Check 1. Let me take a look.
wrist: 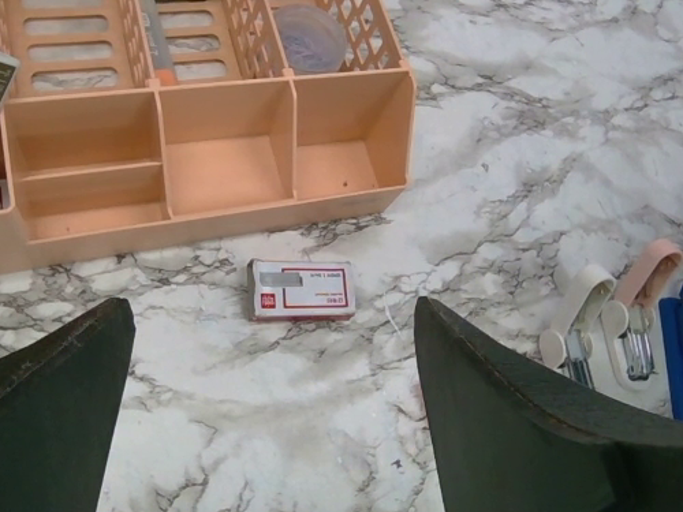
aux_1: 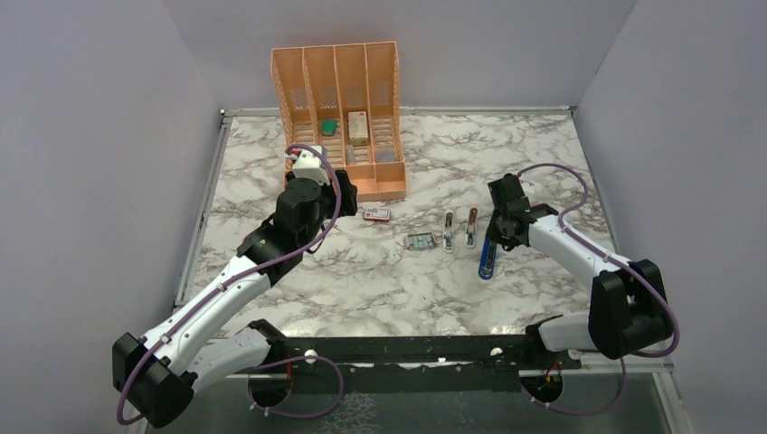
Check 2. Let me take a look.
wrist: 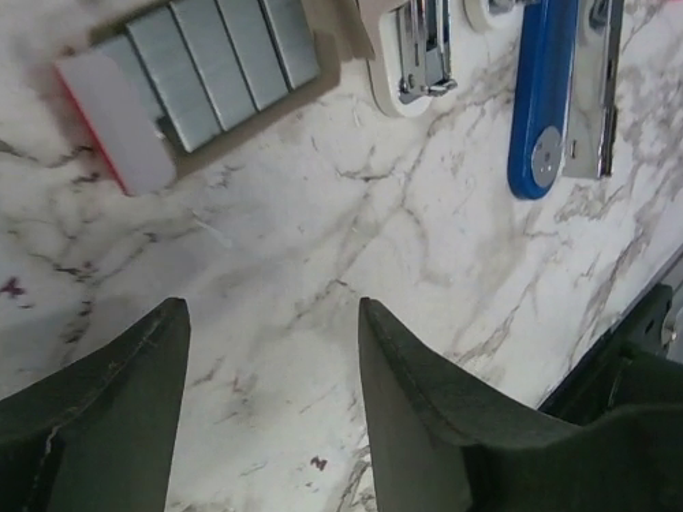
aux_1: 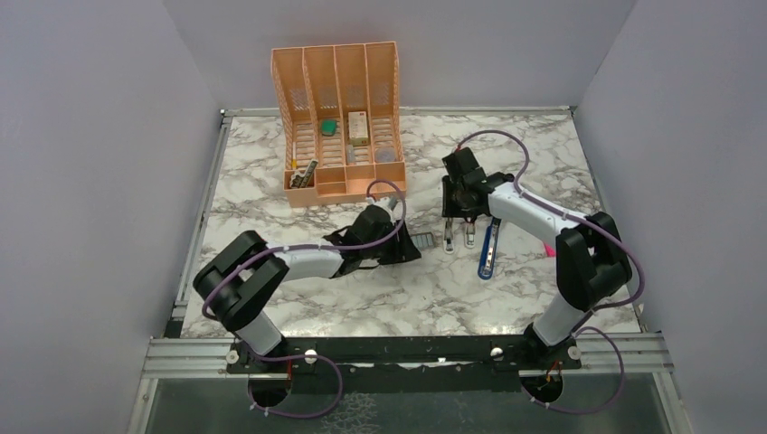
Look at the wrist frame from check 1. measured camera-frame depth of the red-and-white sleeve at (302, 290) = 38 centimeters
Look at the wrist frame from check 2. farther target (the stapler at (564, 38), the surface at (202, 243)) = The stapler at (564, 38)
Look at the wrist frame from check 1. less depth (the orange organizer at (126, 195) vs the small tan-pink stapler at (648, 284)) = The orange organizer
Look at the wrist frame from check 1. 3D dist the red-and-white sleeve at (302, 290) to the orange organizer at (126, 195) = 13 centimeters
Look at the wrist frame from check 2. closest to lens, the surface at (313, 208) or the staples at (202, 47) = The staples at (202, 47)
